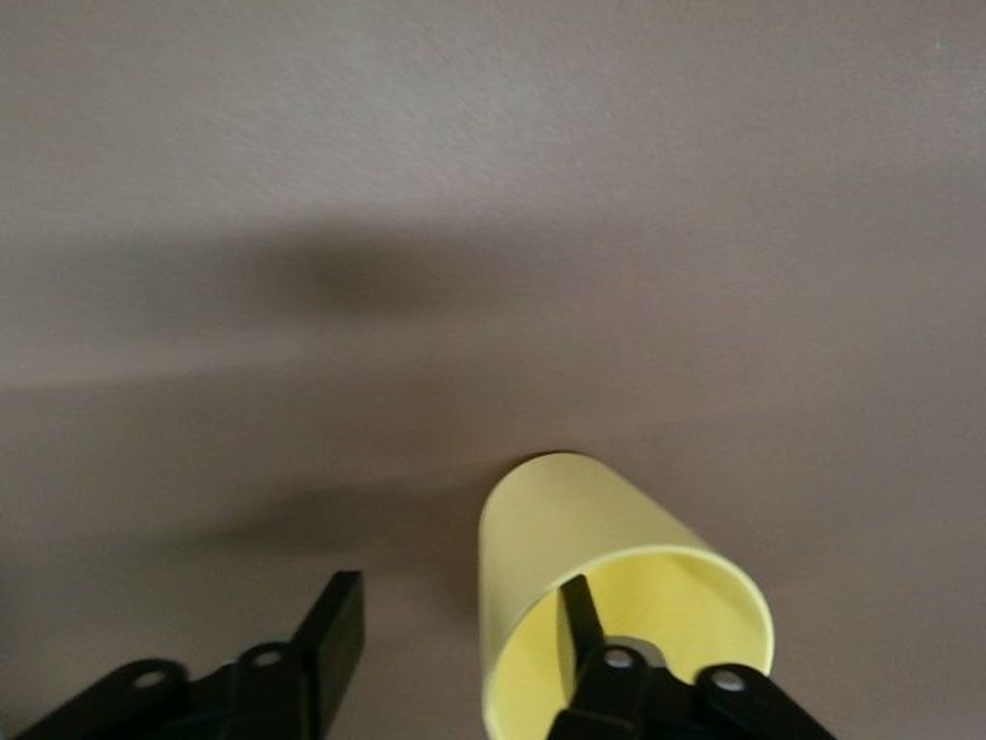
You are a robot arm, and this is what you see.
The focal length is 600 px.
Could you work out how far sideways the hand must move to line up with the cup seen at (x=592, y=532)? No need to be exact.
right 3 centimetres

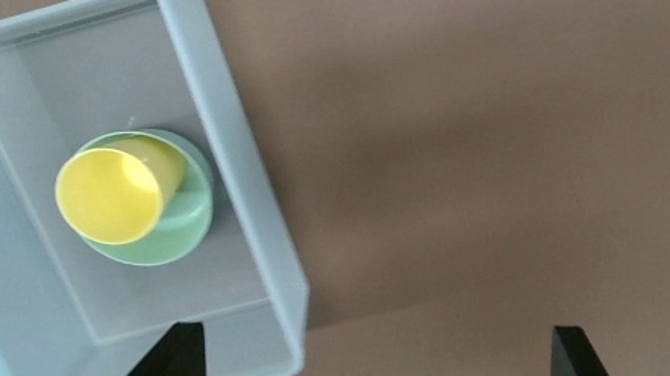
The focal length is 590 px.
Could you work out how far sideways the hand must move to line up with the translucent pale bin seen at (x=255, y=213)? No need to be exact.
left 11 centimetres

